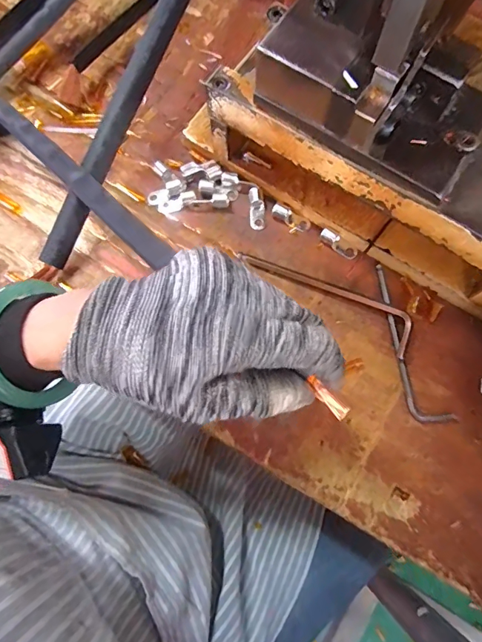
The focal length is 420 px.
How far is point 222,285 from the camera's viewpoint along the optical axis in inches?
7.55

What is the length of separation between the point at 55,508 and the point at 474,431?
0.324 m

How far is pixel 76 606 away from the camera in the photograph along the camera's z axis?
0.803 ft

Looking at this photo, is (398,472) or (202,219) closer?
(398,472)

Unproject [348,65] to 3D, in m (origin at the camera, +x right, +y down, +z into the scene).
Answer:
(0.057, -0.136, 0.226)

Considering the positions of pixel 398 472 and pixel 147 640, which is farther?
pixel 147 640

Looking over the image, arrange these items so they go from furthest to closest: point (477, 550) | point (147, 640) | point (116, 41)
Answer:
point (116, 41) > point (147, 640) > point (477, 550)

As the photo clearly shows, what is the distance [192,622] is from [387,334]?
0.286 metres

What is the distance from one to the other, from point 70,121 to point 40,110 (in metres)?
0.032

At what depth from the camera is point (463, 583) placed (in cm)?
27.2

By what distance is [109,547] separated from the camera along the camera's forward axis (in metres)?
0.333

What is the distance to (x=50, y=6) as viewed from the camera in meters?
0.356

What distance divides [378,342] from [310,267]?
0.249 feet

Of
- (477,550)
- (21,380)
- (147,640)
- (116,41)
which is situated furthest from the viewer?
(116,41)

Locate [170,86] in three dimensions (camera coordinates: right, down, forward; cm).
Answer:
(-6.1, -20.6, 37.2)

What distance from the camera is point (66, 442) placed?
15.25 inches

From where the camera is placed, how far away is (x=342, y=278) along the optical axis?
326mm

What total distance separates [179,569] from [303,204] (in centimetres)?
31.4

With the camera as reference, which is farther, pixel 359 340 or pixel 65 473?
pixel 65 473

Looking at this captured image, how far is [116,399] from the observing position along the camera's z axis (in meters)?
0.388

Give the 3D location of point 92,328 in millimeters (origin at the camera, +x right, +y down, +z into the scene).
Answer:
(-67, 4, 192)

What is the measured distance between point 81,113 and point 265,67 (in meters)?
0.208

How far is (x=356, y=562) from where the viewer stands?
45.8cm
